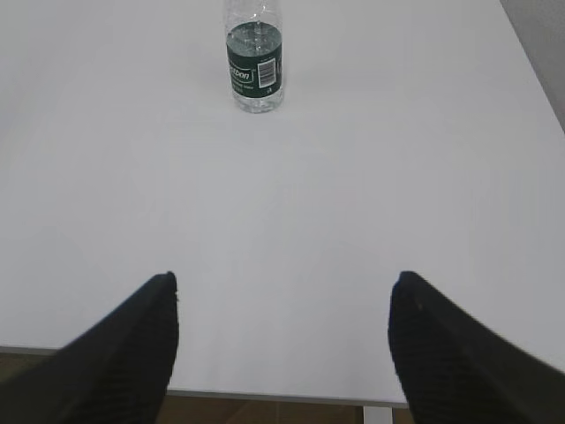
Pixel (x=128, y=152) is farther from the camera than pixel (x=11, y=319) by eleven centimetres.
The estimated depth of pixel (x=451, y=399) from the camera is eight centimetres.
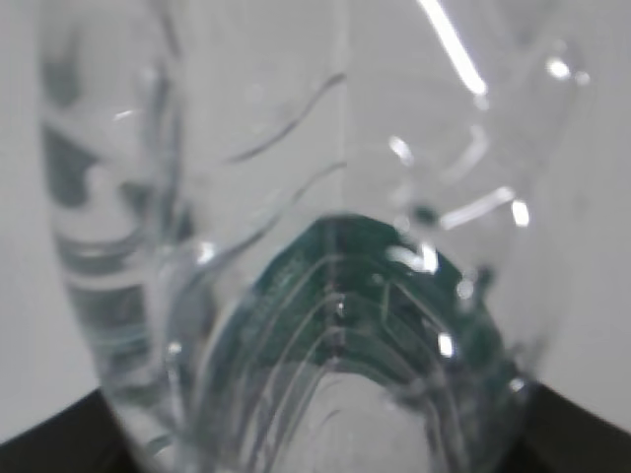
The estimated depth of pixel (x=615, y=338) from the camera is twenty-eight centimetres.
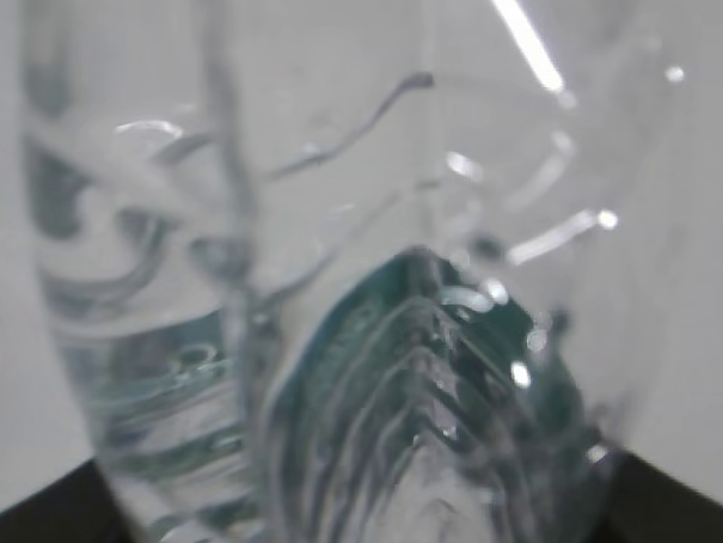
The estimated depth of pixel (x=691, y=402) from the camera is twenty-eight centimetres.
